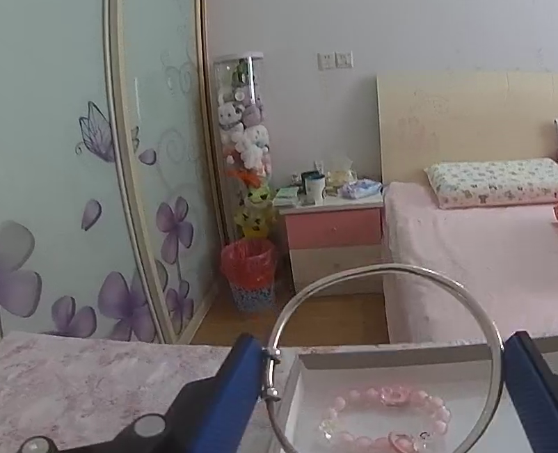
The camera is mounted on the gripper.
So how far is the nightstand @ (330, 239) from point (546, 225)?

Approximately 3.1 feet.

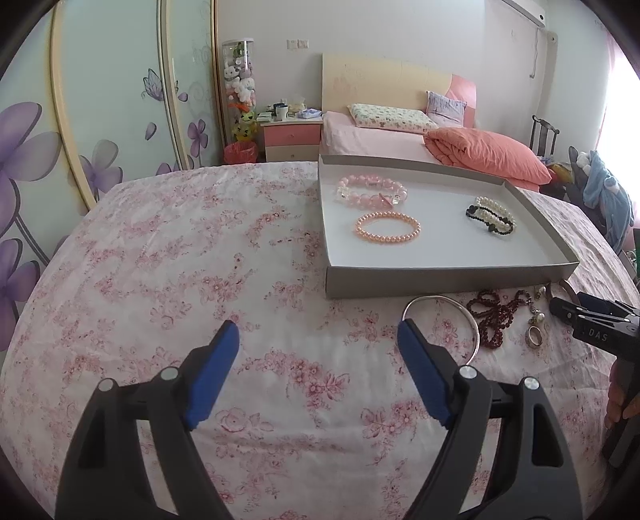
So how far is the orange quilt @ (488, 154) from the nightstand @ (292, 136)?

Approximately 4.5 feet.

